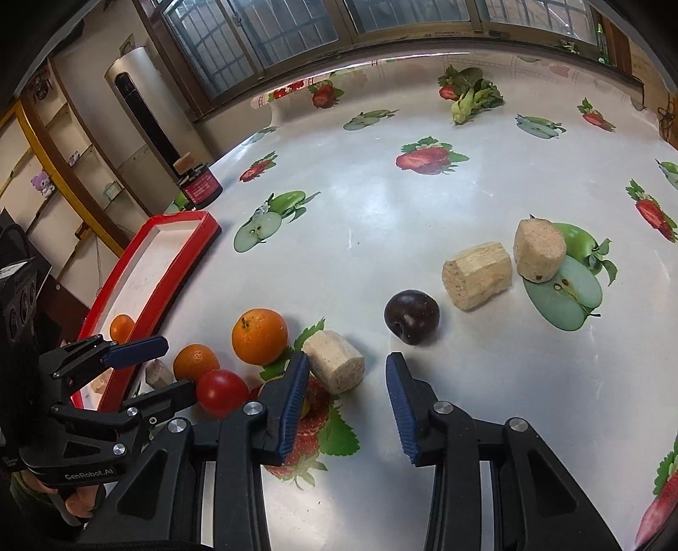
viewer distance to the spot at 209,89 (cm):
138
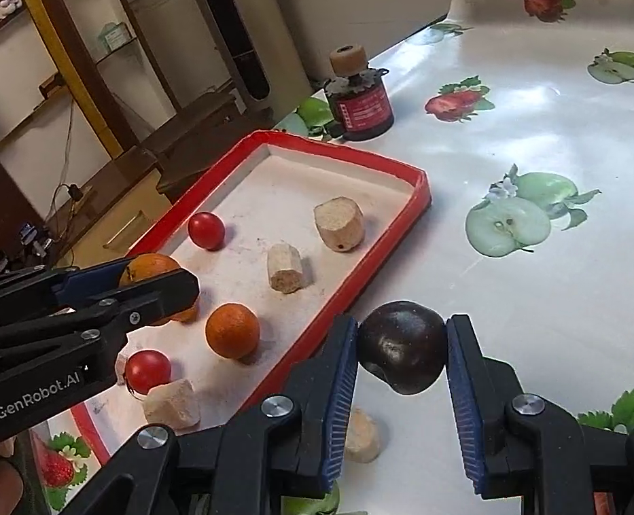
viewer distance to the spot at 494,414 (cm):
8
